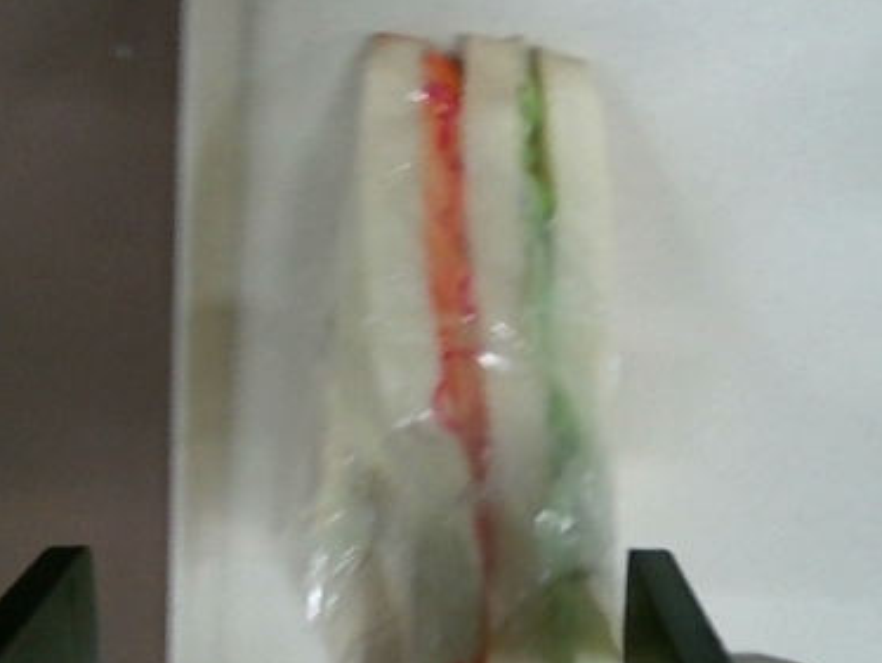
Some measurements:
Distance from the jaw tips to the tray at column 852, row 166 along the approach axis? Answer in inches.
Around 2.2 inches forward.
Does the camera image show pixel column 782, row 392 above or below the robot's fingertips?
In the camera image, pixel column 782, row 392 is above the robot's fingertips.
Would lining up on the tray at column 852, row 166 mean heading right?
yes
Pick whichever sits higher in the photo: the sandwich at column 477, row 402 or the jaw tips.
The sandwich at column 477, row 402 is higher in the photo.
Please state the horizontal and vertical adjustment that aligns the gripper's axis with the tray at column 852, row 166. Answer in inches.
The gripper should go 4.3 inches right and 2.7 inches up.
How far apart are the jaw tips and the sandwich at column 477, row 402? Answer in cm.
3.5 centimetres away.
